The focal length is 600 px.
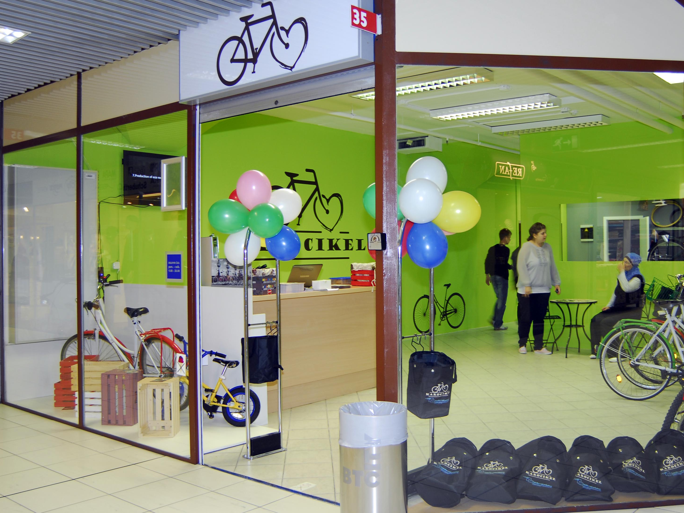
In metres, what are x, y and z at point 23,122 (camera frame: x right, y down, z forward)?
(-3.12, -1.32, 5.94)

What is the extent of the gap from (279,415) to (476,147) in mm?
2476

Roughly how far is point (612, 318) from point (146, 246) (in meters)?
3.35

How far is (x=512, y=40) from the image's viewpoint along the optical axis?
330cm

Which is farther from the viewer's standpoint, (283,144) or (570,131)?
(283,144)

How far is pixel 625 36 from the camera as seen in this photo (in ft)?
11.2

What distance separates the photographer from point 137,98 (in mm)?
4693

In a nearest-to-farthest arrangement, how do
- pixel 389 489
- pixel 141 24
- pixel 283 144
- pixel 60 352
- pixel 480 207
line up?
pixel 389 489, pixel 480 207, pixel 141 24, pixel 60 352, pixel 283 144

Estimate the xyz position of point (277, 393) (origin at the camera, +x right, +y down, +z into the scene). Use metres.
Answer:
(-0.52, 1.11, 4.88)

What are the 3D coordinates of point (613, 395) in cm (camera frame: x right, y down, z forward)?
(157, 80, 345)

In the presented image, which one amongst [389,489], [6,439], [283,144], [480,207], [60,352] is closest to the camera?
[389,489]

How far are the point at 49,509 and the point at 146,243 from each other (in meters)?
1.97

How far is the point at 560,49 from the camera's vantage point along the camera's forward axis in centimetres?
335

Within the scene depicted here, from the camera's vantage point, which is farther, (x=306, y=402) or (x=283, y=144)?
(x=283, y=144)

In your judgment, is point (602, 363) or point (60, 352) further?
point (60, 352)

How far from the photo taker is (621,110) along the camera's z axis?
3411 millimetres

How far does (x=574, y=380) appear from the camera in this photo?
11.2ft

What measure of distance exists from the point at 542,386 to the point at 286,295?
2639mm

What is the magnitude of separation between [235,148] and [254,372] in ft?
12.2

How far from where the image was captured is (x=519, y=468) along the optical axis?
11.0ft

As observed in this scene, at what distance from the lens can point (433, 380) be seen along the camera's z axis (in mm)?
3345

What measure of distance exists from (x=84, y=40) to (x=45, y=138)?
1.66m

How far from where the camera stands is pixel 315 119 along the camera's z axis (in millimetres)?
8146
